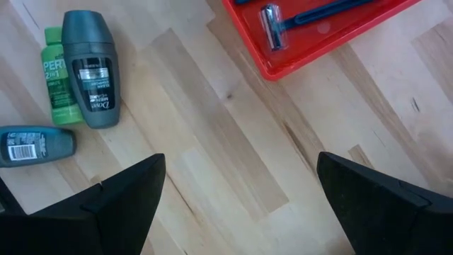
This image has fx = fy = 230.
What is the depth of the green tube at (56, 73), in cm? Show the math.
Real span ≈ 9.7 cm
Opposite edges: (46, 28), (68, 123)
Apparent span = √((68 − 46)² + (123 − 28)²) = 98 px
Distance from the camera = focal length × real span ÷ apparent span = 230 × 9.7 ÷ 98 = 22.8 cm
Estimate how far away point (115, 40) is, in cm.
24.1
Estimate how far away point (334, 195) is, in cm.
9.4
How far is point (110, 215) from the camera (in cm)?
6.3
